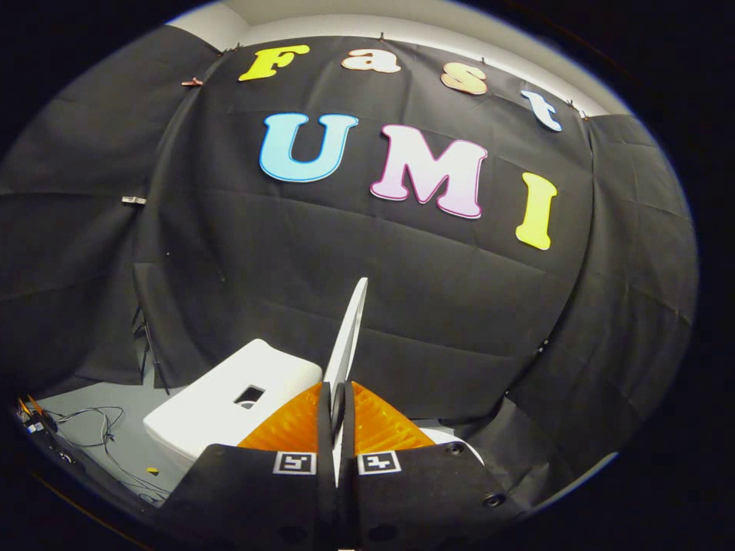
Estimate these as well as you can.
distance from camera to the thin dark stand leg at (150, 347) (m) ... 0.851
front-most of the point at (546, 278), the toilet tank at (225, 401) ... toilet tank at (225, 401)
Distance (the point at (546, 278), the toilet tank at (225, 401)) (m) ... 1.028
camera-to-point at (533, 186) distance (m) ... 0.716
